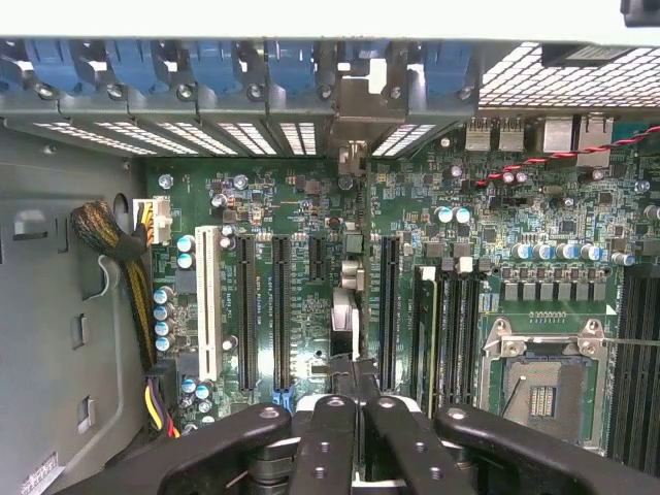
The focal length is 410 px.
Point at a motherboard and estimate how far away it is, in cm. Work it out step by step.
Location: (487, 284)
Endpoints: (153, 270), (622, 296)
Size in pixels = sqrt((622 - 153)^2 + (296 - 270)^2) = 470 px
Physical size: about 27.4 cm
Distance = focal length * physical size / size in pixels = 410 * 27.4 / 470 = 23.9 cm
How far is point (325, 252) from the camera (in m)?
0.230
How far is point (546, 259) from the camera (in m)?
0.231
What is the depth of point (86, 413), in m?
0.181
